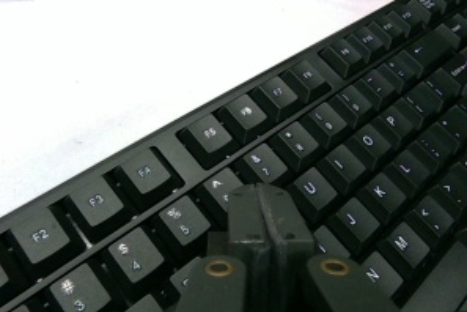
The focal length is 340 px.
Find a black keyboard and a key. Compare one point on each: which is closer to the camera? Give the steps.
Black keyboard: at (400, 123), depth ≈ 15.3 cm
Key: at (148, 178), depth ≈ 11.7 cm
Depths: 11.7 < 15.3
Answer: key
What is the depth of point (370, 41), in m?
0.172
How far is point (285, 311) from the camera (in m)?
0.079
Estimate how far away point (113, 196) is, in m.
0.113
